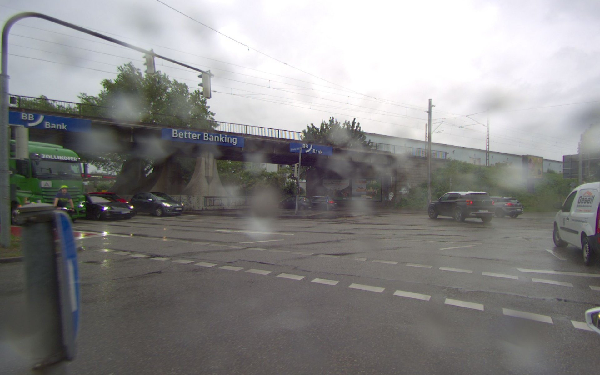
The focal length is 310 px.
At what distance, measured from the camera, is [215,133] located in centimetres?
2599

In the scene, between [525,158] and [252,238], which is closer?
[252,238]

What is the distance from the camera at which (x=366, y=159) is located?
36.0 meters

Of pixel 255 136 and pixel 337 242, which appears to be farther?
pixel 255 136

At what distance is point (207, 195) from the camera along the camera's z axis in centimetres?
2663

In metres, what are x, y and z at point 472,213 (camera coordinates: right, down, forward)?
(8.76, 1.19, 15.81)

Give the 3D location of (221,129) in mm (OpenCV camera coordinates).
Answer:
(-7151, -5144, 27335)

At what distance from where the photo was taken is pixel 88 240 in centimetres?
965

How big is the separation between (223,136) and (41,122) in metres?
12.1

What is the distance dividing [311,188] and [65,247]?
111 feet

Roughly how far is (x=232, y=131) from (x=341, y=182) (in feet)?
53.8

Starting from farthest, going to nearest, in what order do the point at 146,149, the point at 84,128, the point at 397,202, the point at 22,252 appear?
the point at 397,202, the point at 146,149, the point at 84,128, the point at 22,252

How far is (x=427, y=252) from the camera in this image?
7.79 m

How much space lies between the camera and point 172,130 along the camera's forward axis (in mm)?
24354

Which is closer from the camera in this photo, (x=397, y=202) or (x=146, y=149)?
(x=146, y=149)

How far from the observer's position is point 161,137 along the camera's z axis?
24.2 m

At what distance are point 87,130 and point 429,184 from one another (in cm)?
3461

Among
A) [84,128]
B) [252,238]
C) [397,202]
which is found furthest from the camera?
[397,202]

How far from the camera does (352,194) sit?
38.3m

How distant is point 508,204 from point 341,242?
17.6m

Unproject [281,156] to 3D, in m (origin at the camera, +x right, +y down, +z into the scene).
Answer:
(-2.32, -3.60, 34.50)

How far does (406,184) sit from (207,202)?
2495 centimetres

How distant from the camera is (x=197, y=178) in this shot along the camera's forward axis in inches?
1007
